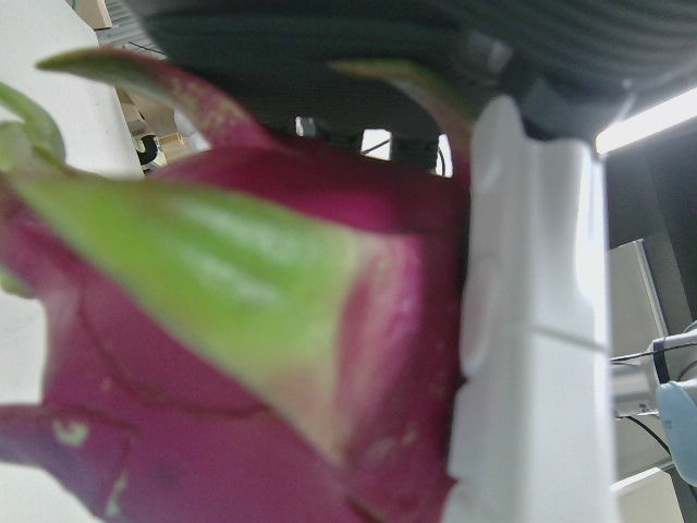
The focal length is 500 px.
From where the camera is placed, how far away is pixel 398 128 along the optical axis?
0.098m

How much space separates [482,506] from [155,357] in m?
0.056

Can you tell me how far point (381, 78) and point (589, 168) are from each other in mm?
37

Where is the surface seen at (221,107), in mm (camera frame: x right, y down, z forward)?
(-23, -27, 90)

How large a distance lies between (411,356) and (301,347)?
0.70 inches

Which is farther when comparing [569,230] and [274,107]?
[274,107]

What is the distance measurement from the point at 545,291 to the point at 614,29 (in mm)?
34

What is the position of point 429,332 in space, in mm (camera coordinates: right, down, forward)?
(13, 12, 81)

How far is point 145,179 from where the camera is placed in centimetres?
8.3

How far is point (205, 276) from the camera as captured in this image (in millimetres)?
75

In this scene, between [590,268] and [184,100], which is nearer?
[590,268]

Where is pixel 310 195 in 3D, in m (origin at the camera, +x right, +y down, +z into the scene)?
(-0.007, -0.011, 0.085)

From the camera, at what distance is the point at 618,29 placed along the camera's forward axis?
64 mm

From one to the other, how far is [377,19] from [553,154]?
0.033m

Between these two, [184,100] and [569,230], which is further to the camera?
[184,100]

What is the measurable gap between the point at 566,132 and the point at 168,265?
0.061 metres

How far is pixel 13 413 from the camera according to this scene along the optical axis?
0.297 feet

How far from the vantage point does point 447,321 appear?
3.24 inches

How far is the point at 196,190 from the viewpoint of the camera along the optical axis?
0.262ft

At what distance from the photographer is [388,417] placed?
81mm

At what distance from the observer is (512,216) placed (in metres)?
0.070
